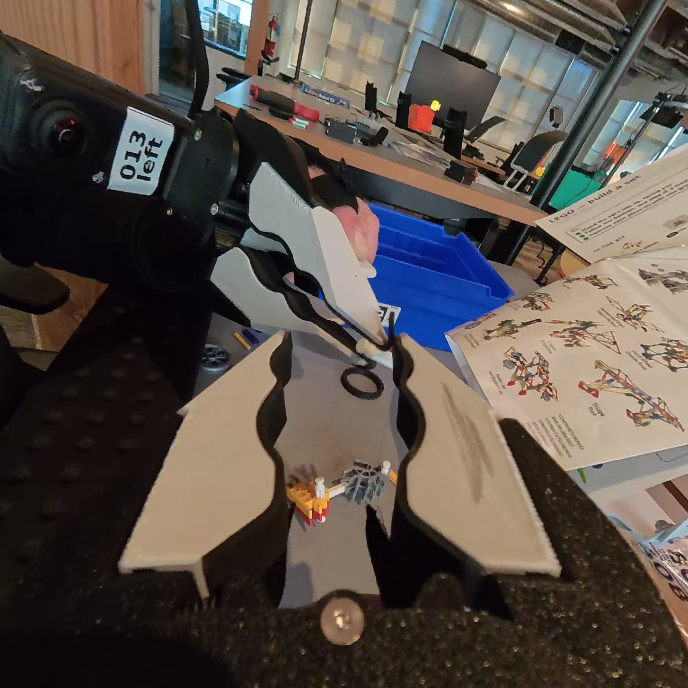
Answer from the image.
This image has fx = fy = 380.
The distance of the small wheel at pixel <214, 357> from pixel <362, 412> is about 14.8 cm.
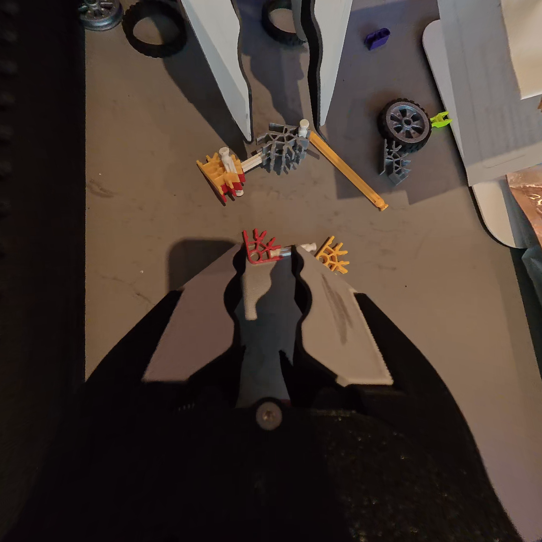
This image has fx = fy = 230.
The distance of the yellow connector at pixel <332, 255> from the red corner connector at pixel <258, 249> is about 5.2 cm.
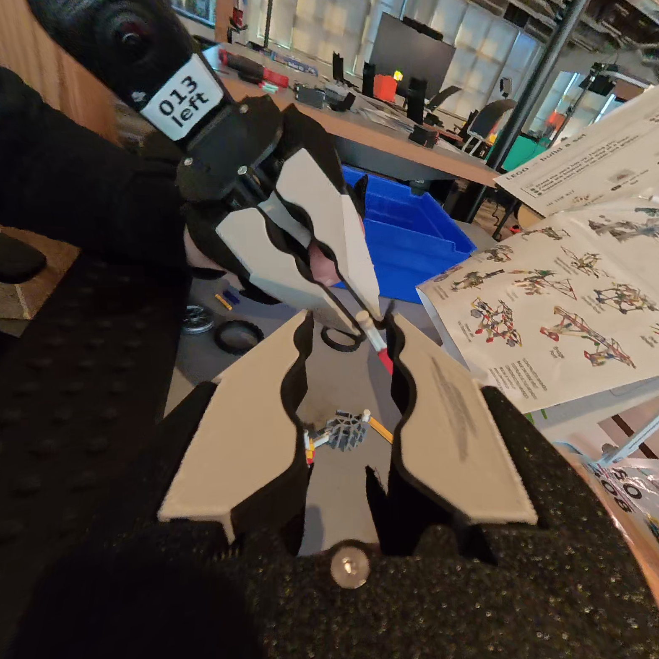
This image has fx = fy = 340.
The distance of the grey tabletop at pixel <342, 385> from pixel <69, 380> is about 20.3 cm.
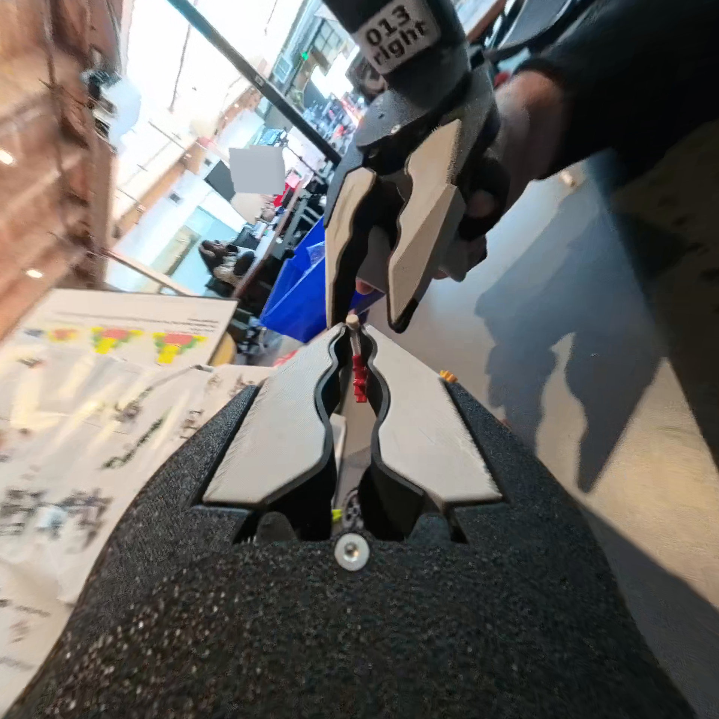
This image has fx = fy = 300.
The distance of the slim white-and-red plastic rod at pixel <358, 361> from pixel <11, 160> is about 547.3 cm.
